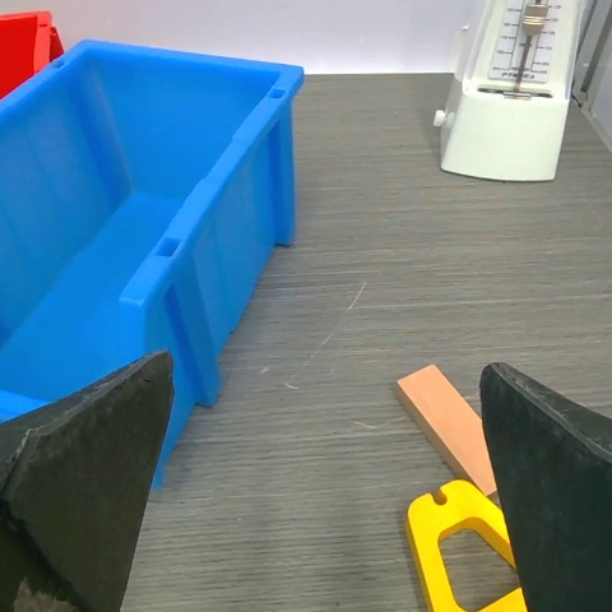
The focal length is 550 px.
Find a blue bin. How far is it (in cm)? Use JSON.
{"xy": [55, 254], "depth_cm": 35.4}
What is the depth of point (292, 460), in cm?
28.2
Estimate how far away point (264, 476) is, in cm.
27.6
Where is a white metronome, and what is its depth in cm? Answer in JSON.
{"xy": [501, 115], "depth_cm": 41.6}
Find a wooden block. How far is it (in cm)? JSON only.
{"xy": [449, 421], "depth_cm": 28.3}
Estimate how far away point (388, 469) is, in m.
0.280
